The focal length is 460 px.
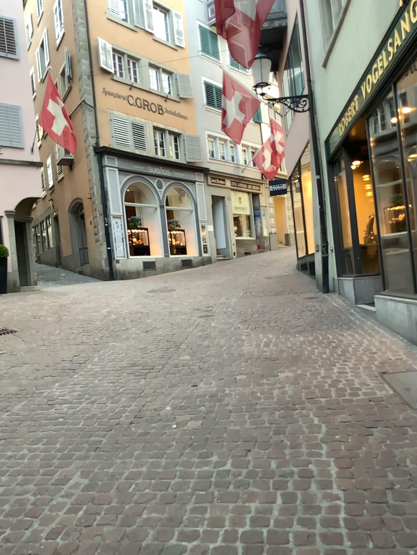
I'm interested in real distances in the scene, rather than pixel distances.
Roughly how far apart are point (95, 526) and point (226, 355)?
289 centimetres

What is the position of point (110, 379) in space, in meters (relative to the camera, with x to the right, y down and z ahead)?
(-0.94, 1.05, 4.49)

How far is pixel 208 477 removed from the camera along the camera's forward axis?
2484 millimetres

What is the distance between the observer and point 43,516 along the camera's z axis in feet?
7.53

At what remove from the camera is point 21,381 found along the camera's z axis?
462cm

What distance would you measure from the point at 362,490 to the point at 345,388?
1415mm

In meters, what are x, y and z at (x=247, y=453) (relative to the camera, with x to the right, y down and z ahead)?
(0.23, 1.07, 2.70)

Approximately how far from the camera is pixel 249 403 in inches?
137

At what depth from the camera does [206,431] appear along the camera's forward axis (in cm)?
306

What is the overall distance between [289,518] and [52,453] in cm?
166

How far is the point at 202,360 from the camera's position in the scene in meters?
4.89

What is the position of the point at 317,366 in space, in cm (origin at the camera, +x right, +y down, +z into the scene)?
(100, 87, 420)

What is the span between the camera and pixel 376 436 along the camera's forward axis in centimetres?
274

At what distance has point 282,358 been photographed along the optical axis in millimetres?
4605

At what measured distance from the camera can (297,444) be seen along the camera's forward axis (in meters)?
2.73

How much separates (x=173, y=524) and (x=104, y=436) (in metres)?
1.20
